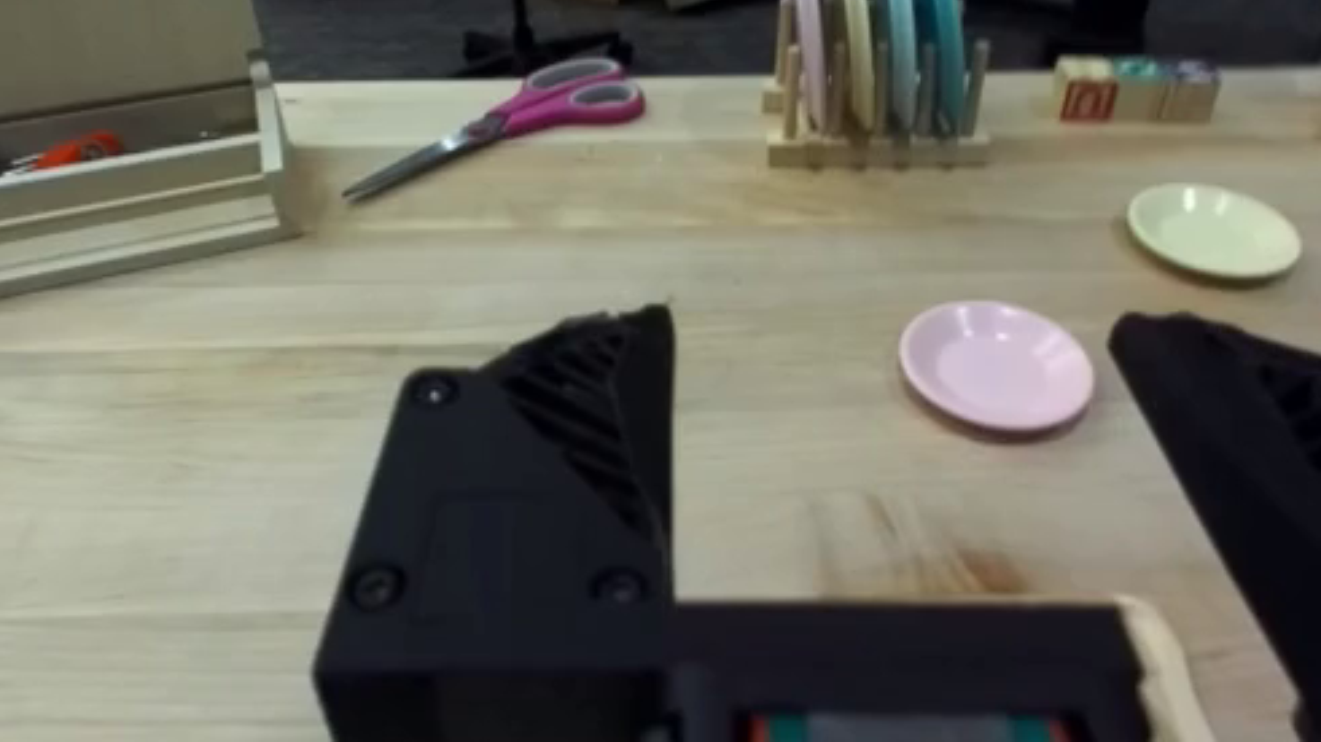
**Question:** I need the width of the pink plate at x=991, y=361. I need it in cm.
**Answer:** 7.9 centimetres

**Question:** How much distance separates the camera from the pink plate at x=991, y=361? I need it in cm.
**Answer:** 42.7 centimetres

